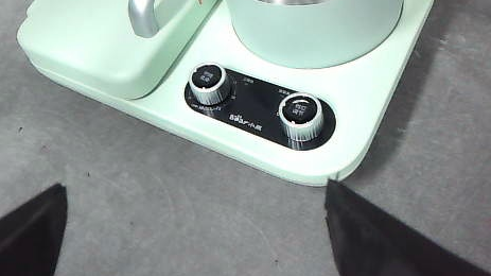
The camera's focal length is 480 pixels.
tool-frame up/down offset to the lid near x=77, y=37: Down 5 cm.
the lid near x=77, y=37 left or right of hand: Left.
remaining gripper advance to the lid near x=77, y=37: 34 cm.
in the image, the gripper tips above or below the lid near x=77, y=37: Below.
